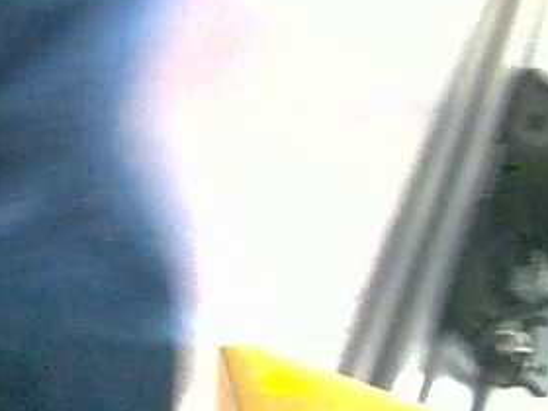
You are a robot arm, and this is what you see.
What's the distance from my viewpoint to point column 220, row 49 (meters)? 0.363
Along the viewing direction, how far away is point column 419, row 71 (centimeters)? 44.7
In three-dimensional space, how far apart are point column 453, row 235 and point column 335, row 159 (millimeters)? 76
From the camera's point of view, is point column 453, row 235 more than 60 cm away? No
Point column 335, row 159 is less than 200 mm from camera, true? No
